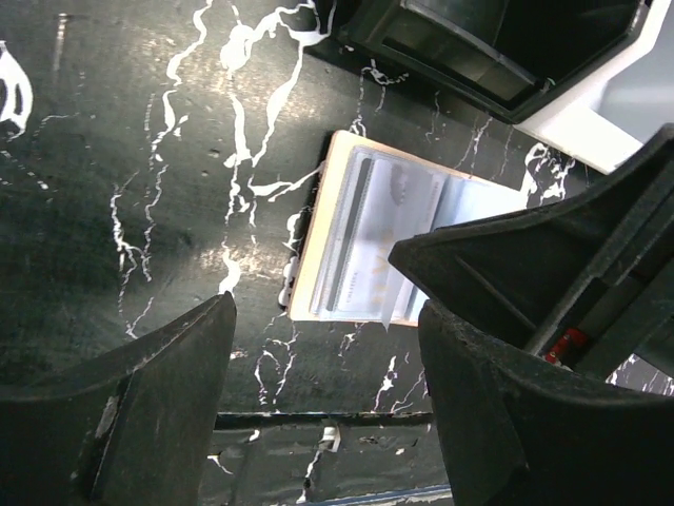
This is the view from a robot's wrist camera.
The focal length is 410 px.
1. What's the camera's distance to point 610,163?
I'd say 10.9in.
2. What's the as-the-crow-flies distance from point 243,155 to point 135,174?
approx 1.9in
3. distance camera point 243,155
Close to 7.8in.
4. How far back from the lens is point 56,280?
Roughly 6.9in from the viewpoint.
